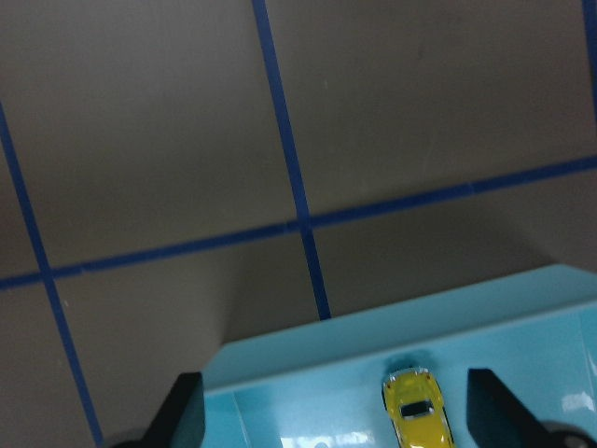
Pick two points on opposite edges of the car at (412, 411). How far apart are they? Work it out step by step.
Actual size ≈ 4.4 cm
Endpoints: (389, 418), (443, 404)
Size in pixels = √((443 − 389)² + (418 − 404)²) = 56 px
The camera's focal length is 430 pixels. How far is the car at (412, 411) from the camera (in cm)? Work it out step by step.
Depth = focal length × actual size / size in pixels = 430 × 4.4 / 56 = 33.8 cm
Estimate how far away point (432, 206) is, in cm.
35.2
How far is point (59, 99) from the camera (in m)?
0.365
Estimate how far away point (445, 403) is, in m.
0.377
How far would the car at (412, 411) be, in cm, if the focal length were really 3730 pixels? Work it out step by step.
Depth = focal length × actual size / size in pixels = 3730 × 4.4 / 56 = 293.1 cm
